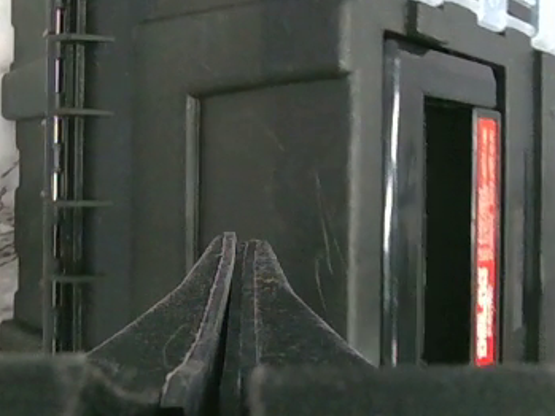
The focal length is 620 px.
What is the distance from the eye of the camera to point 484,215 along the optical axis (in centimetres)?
21.6

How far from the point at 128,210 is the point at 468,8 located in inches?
5.11

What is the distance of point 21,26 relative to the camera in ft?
0.94

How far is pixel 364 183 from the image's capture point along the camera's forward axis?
0.17 metres

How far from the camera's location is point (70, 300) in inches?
8.25

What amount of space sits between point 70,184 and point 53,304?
1.58 inches

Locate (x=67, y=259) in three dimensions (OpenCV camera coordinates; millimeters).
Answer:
(-70, 17, 207)

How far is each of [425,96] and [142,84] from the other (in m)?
0.09

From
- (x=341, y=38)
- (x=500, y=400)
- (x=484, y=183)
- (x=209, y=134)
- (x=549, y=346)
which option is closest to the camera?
(x=500, y=400)

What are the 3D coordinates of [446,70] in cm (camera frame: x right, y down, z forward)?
(5.3, -4.3, 19.3)

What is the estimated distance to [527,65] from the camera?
0.24 m

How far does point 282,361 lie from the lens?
0.08 metres

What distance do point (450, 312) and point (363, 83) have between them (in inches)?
3.65

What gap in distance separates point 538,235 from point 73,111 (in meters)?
0.18

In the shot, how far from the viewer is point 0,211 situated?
300mm

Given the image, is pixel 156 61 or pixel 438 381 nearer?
pixel 438 381

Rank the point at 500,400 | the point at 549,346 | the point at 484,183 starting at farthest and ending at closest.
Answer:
the point at 549,346
the point at 484,183
the point at 500,400

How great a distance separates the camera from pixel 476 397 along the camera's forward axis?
3.3cm

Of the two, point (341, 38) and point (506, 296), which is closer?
point (341, 38)

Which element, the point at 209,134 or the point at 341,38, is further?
the point at 209,134

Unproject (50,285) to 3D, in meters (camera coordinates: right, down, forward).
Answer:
(-0.075, 0.025, 0.206)

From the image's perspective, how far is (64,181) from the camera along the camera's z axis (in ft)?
0.68

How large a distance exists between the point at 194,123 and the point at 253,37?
0.03 m
